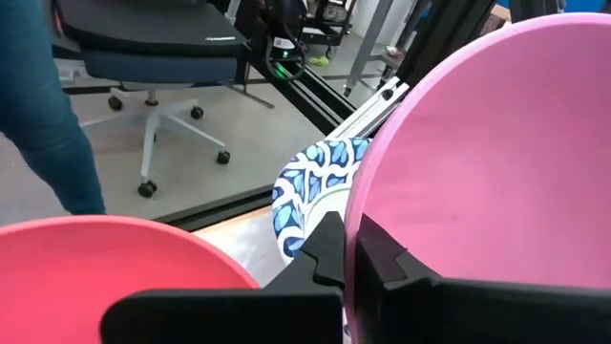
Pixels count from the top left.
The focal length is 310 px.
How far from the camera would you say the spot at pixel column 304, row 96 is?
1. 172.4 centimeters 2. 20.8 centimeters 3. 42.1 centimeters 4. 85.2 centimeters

3

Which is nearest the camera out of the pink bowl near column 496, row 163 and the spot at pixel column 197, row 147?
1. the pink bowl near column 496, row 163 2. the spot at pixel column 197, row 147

1

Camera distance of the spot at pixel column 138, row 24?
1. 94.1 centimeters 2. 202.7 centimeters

1

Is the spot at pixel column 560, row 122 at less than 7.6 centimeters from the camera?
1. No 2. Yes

1

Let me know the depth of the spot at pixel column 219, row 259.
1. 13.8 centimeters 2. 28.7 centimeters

1

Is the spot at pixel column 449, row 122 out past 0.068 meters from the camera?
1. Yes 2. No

1

